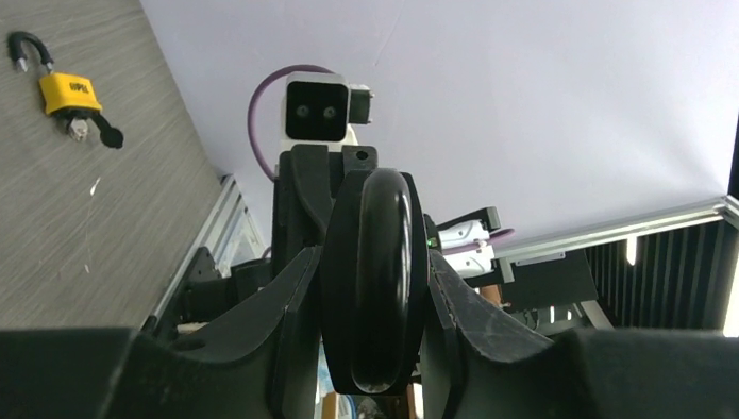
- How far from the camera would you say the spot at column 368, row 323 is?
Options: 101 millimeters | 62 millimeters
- 101 millimeters
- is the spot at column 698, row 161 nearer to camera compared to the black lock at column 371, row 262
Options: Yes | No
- No
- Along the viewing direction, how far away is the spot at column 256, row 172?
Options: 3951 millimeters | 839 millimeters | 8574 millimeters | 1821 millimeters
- 839 millimeters
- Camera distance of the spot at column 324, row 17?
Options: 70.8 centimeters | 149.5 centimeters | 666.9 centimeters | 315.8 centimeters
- 70.8 centimeters
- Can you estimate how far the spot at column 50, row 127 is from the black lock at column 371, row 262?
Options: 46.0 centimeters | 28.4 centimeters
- 46.0 centimeters
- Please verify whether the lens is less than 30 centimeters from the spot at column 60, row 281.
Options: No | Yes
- No
